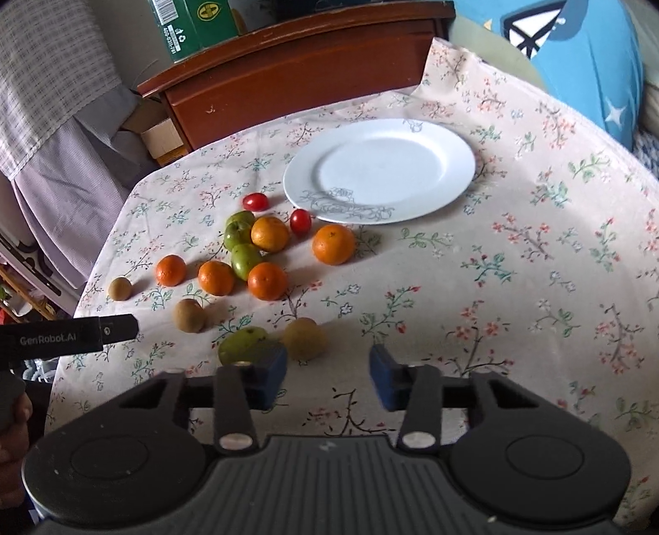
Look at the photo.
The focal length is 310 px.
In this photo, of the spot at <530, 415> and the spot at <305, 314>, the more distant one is the spot at <305, 314>.
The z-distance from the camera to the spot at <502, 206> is 252 millimeters.
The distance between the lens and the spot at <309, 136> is 414 millimeters.
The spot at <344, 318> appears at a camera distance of 218 millimeters.
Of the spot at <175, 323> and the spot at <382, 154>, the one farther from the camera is the spot at <382, 154>.
